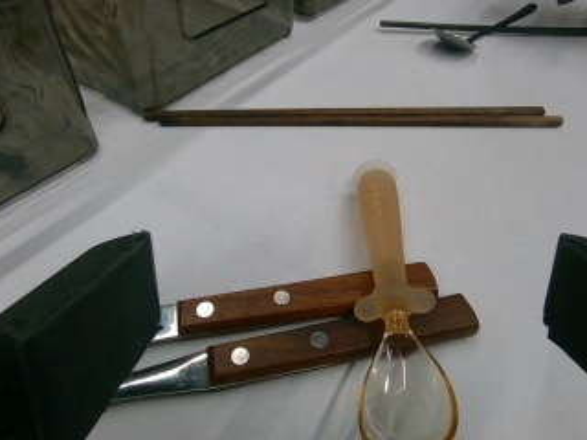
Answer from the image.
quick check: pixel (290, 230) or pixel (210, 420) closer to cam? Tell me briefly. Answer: Pixel (210, 420) is the nearer one.
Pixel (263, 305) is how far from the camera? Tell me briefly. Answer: Depth: 14.4 cm.
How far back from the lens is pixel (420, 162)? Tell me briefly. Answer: Its depth is about 21.8 cm.
